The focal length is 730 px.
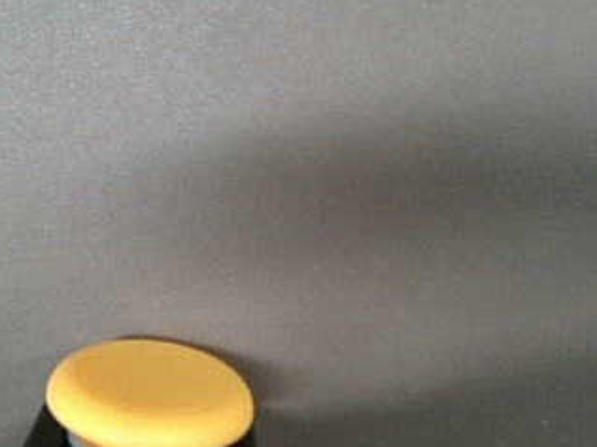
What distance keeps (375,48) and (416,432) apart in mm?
79

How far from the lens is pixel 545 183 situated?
0.149 m

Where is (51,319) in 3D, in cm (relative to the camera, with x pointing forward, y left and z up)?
(15.4, 5.3, -2.1)

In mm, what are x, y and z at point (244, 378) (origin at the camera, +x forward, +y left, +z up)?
(156, 12, -33)

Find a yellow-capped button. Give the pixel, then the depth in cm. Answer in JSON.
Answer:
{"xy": [150, 404], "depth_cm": 13.3}

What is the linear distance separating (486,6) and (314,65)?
0.035 m

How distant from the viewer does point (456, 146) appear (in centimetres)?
14.8

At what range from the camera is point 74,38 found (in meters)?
0.146

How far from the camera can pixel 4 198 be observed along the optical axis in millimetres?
151

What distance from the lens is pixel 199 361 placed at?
14.9cm

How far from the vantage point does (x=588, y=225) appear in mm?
151

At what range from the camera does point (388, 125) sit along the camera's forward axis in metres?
0.147

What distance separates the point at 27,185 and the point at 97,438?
0.185 feet

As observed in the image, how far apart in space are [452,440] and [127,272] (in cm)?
7.5

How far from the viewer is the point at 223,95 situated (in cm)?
14.7
